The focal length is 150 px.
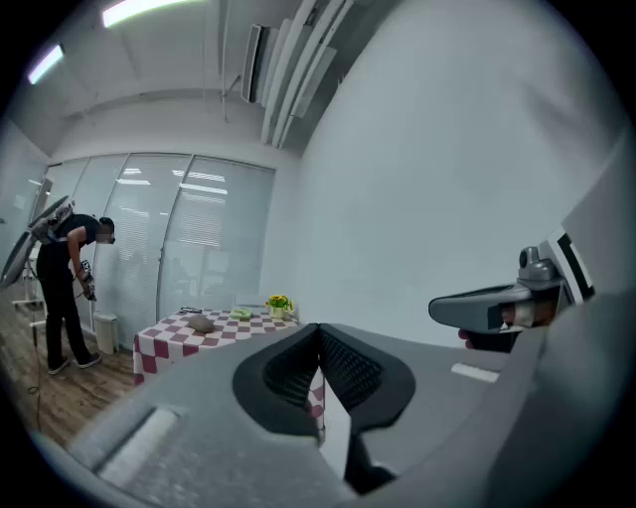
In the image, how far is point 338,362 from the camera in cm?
8.0

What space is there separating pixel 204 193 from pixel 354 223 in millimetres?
1686

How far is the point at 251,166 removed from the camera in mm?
1596

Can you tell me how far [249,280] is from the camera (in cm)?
145.9

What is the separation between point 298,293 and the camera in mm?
1086

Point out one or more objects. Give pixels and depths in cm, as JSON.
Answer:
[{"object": "case", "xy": [201, 322], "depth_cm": 54.6}]

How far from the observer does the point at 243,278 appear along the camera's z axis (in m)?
1.437

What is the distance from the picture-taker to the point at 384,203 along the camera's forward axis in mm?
429

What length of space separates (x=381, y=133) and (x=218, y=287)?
1711 mm

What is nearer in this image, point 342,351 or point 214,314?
point 342,351

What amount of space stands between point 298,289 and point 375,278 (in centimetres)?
76.8

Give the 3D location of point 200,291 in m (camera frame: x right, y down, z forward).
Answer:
(-1.171, 0.376, 1.239)

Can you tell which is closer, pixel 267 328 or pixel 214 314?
pixel 267 328

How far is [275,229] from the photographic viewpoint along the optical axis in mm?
1599

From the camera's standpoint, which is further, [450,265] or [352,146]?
[352,146]

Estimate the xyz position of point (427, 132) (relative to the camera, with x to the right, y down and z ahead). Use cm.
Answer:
(29.3, -32.5, 28.0)

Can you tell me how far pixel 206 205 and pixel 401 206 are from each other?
1.779 meters

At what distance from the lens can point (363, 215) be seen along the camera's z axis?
52.0 cm
